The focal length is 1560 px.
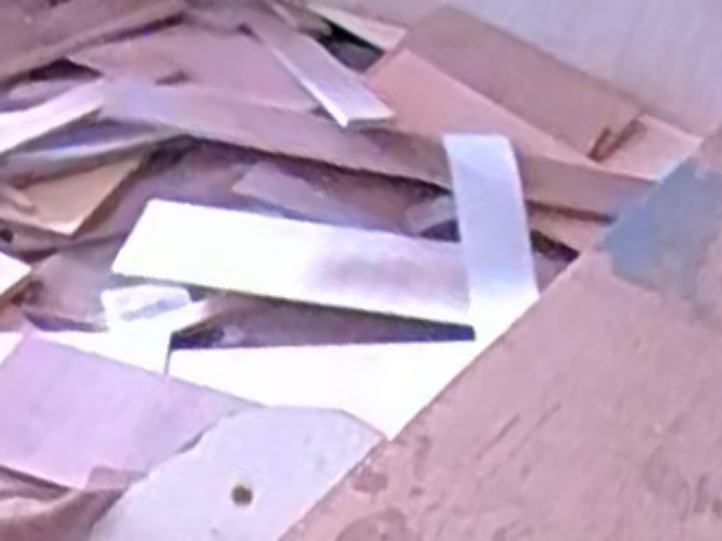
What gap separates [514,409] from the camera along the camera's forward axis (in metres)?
0.753

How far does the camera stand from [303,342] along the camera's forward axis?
5.730ft

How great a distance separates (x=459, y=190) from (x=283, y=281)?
8.95 inches

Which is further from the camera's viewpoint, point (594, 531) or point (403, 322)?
point (403, 322)

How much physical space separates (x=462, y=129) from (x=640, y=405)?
1060mm

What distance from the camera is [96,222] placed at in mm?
1874

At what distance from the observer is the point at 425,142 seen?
1803mm

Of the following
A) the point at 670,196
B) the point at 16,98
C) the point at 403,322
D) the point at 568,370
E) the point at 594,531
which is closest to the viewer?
the point at 594,531

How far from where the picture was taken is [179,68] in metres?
1.991

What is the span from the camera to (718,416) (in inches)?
29.23

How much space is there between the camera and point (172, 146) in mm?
1892

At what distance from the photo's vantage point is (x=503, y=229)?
1.770 metres

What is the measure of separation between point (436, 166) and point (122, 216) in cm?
38.2

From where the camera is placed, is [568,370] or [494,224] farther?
[494,224]

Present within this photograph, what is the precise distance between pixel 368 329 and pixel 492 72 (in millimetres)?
356

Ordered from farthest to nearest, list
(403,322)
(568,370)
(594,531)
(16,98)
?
(16,98), (403,322), (568,370), (594,531)

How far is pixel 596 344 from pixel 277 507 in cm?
18.8

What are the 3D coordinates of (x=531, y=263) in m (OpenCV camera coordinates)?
(0.195, -0.007, 1.766)

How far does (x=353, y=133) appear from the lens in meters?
1.820

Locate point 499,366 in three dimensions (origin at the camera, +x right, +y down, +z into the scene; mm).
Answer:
(69, 48, 775)

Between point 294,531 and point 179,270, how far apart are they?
1148mm

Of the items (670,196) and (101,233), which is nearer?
(670,196)

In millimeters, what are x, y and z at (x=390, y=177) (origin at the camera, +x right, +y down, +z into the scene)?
(34, -108, 1803)
